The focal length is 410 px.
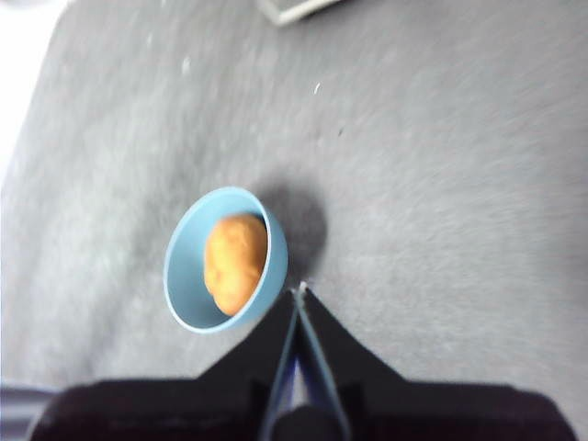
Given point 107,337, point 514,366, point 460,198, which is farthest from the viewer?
point 107,337

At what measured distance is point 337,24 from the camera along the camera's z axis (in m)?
0.42

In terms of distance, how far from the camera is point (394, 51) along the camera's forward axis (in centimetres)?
37.4

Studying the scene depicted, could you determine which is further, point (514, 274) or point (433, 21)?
point (433, 21)

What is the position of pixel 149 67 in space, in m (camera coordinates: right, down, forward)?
(-0.223, -0.223, 0.610)

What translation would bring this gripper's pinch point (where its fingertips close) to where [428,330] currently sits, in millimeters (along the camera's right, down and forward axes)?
(87, 50, 151)

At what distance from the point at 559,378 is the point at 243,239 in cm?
23.1

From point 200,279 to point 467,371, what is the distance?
0.23 meters

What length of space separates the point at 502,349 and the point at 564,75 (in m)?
0.19

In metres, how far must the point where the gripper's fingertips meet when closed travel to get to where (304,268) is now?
0.23

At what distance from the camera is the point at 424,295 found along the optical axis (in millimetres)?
293

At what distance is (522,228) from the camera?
10.69 inches

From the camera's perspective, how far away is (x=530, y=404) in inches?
2.19

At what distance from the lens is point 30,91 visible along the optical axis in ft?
2.90

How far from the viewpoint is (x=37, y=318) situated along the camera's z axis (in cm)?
57.9

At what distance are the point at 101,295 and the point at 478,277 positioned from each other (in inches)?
17.08

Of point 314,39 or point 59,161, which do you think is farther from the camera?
point 59,161

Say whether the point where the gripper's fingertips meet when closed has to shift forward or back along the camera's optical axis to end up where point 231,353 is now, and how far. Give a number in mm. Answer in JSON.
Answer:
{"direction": "back", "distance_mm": 44}

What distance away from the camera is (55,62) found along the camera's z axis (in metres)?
0.83

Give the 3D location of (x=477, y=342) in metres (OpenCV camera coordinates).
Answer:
(0.113, 0.079, 0.267)

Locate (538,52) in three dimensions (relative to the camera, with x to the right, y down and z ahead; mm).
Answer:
(172, -121, 301)

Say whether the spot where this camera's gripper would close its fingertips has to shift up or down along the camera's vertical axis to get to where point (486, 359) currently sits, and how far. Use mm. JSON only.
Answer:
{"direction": "down", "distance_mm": 62}

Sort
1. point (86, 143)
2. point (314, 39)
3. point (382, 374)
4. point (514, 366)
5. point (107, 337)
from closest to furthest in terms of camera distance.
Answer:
point (382, 374)
point (514, 366)
point (314, 39)
point (107, 337)
point (86, 143)

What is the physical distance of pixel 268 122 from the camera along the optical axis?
43.4 cm

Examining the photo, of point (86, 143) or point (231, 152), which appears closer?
point (231, 152)

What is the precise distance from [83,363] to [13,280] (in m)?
0.27

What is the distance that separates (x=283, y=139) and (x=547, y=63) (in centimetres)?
22.9
